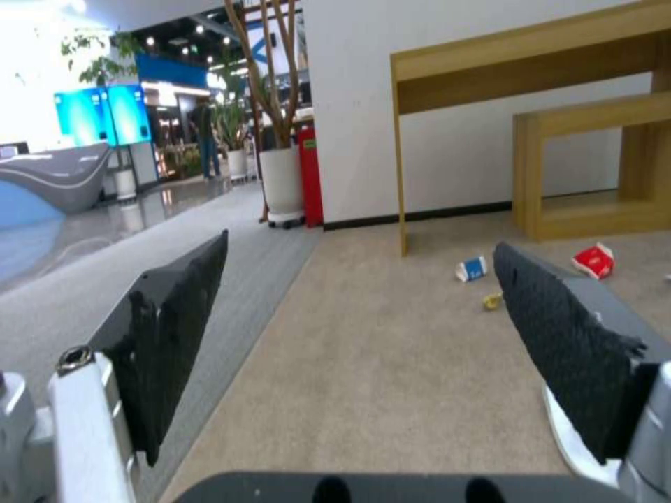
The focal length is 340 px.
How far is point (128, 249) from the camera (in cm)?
275.8
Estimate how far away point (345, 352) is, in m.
1.01
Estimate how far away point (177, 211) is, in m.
4.02
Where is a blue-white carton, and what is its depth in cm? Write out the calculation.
Pixel: (471, 267)
Edge pixels: (455, 274), (486, 265)
Span in pixels = √((486 - 455)² + (274 - 265)²) = 32 px
Physical span ≈ 12.1 cm
Depth = focal length × physical span / span in pixels = 340 × 12.1 / 32 = 128.6 cm
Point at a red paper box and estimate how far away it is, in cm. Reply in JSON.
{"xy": [595, 259], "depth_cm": 119.5}
